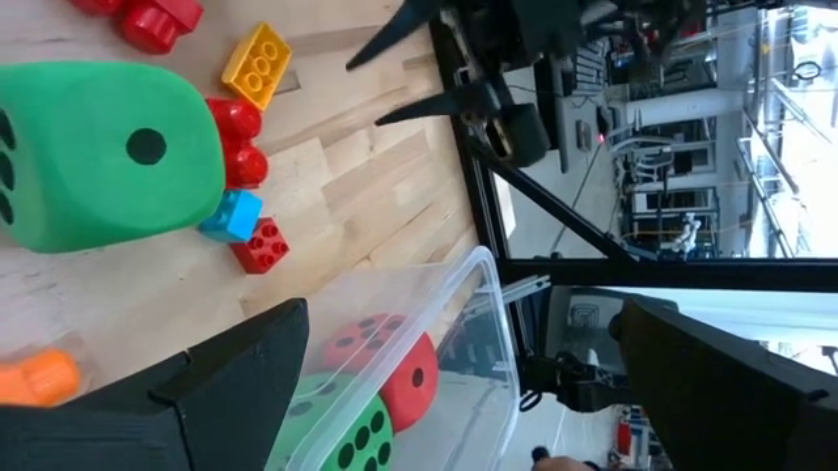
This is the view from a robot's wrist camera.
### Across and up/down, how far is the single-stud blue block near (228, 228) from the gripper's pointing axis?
left: 139 mm, then down: 33 mm

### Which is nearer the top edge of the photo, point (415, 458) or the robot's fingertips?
the robot's fingertips

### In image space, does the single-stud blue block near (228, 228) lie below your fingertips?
no

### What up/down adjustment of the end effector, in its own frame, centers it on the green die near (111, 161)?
up: 25 mm

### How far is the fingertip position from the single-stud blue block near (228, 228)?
about 221 mm

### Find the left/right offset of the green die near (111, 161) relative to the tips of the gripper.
left: 143 mm

